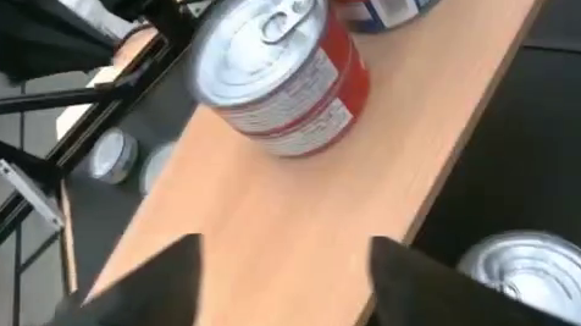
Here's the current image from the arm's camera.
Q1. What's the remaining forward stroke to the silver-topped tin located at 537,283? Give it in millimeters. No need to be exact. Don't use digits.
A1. one hundred sixteen millimetres

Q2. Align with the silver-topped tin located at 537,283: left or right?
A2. right

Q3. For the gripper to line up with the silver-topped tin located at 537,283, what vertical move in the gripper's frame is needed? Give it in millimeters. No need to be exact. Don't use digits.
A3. down: ninety-two millimetres

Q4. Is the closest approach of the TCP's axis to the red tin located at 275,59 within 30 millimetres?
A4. no

